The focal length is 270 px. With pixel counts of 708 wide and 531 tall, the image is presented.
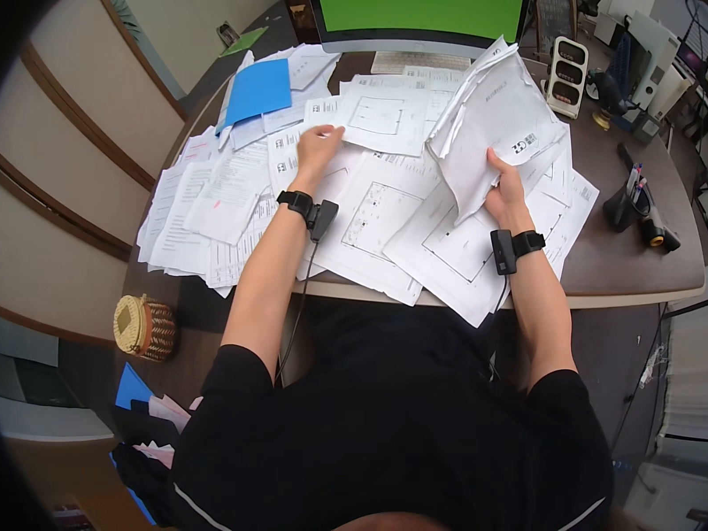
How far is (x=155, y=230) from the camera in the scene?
1.799 feet

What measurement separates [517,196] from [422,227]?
0.173 metres

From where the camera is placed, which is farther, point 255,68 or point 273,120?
point 255,68

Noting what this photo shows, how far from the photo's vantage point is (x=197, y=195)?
0.556 metres

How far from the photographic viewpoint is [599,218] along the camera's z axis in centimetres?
39.3

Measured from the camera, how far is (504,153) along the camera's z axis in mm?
387

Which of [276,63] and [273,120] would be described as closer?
[273,120]

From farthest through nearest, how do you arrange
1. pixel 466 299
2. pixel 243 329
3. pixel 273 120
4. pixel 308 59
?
pixel 308 59 > pixel 273 120 > pixel 466 299 > pixel 243 329

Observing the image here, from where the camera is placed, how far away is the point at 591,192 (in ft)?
1.330

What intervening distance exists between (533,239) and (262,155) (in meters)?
0.574

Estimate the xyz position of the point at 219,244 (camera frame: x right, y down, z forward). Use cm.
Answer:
(-27.5, -4.1, 50.4)

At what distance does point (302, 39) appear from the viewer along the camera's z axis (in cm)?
158.4

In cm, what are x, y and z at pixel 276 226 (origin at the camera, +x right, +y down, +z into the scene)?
(-11.4, -5.6, 38.5)

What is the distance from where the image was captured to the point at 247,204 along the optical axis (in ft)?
1.716

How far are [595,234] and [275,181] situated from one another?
68.5 centimetres

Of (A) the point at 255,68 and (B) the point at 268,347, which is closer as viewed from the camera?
(B) the point at 268,347

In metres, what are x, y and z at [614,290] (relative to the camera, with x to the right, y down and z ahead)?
(0.551, 0.059, 0.376)

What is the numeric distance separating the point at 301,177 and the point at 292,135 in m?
0.219

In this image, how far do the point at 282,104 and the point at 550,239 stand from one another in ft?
2.299

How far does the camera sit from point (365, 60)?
617mm

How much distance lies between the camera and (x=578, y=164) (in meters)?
0.429

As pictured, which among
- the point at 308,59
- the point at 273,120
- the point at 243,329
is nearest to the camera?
the point at 243,329

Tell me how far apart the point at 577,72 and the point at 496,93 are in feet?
1.263
